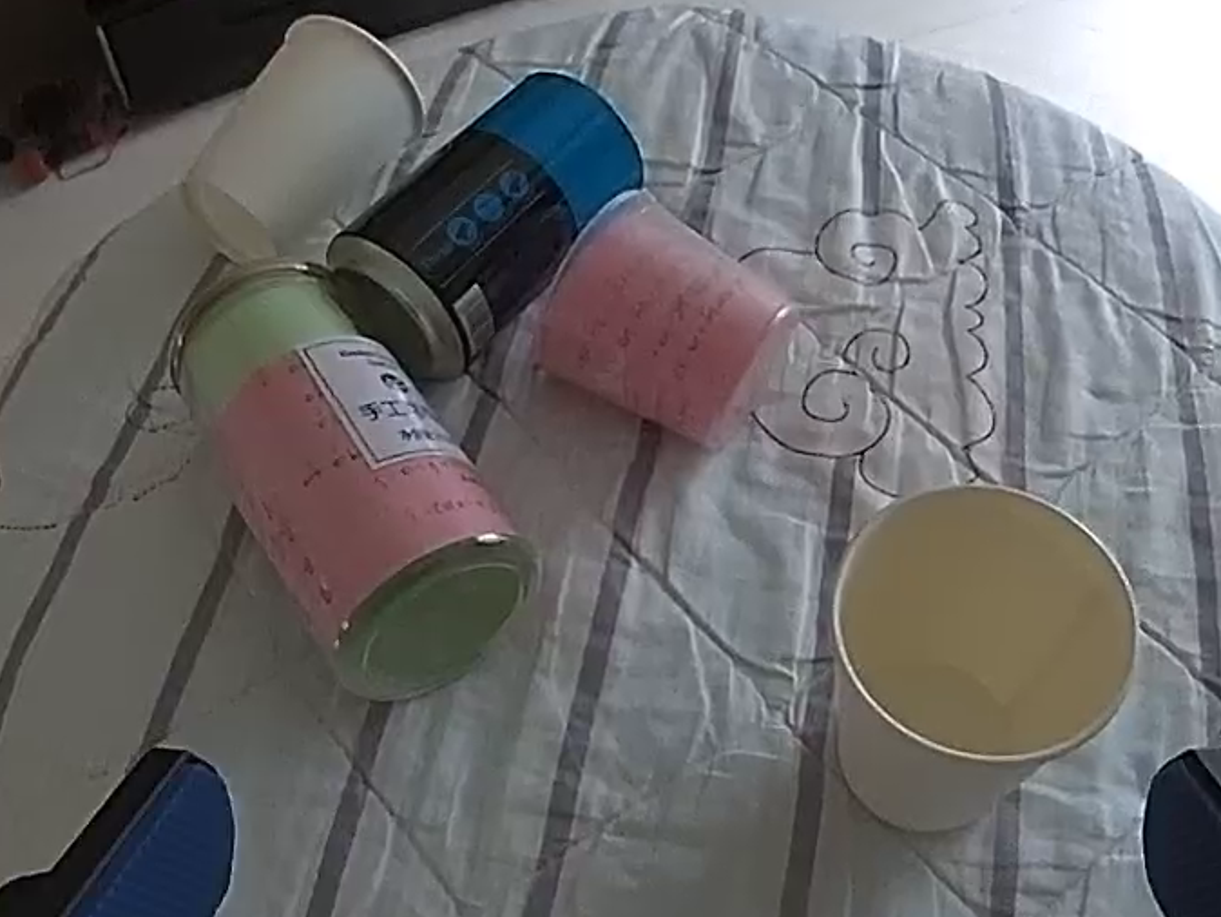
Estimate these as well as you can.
- When the white paper cup near <1011, 606> is pulled away from the pink cup near <669, 328>, which side of the white paper cup near <1011, 606> goes first, left or right?
= right
- Does the white paper cup near <1011, 606> appear somewhere other than right of the photo's centre?
= no
- If this photo were flipped upside down, would the white paper cup near <1011, 606> appear above the blue-capped can near <479, 229>?
= yes
- Sweeping across the image from its left edge, which of the blue-capped can near <479, 229> or the pink cup near <669, 328> would the gripper draw level with first?
= the blue-capped can
- If the image is read out row by row starting from the top, is the white paper cup near <1011, 606> reached after the pink cup near <669, 328>?
= yes
